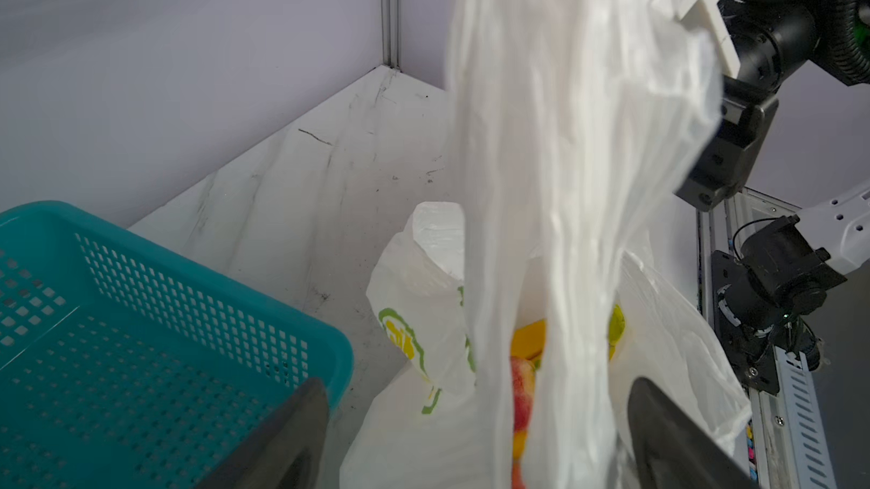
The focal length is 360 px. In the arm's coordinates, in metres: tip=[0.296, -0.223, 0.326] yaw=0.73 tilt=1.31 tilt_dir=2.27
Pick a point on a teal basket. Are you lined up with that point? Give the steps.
Teal basket: at (136, 358)
Where the gripper would land if it went straight down: (478, 405)
Offset right in the image ≈ -0.299 m
Offset up in the image ≈ 0.134 m
Image right, in the arm's axes = (cos(yaw), sin(yaw)) = (cos(0.73), sin(0.73)) = (0.745, 0.667)
Image up, in the arm's axes = (-sin(yaw), cos(yaw)) = (-0.667, 0.745)
Move = offset right * image right + offset up * image up = -0.299 * (0.745, 0.667) + 0.134 * (-0.667, 0.745) = (-0.312, -0.100) m
New position = tip + move = (0.296, -0.223) + (-0.312, -0.100) = (-0.016, -0.323) m
Distance to move = sqrt((-0.312)^2 + (-0.100)^2) = 0.328 m
Lined up (within 0.02 m)? 0.328 >= 0.02, so no
